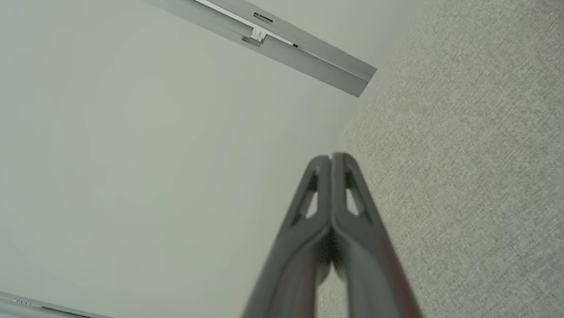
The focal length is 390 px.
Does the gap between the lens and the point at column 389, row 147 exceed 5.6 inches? Yes.
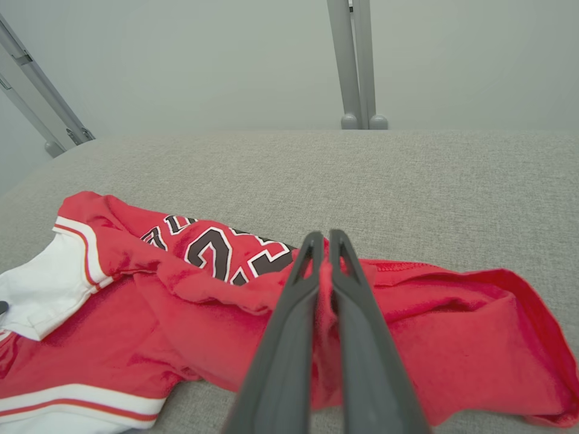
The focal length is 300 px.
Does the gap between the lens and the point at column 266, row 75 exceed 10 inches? Yes.
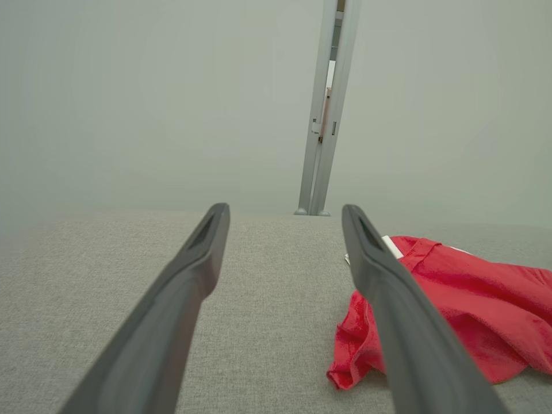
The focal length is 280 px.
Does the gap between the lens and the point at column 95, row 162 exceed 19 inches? Yes.
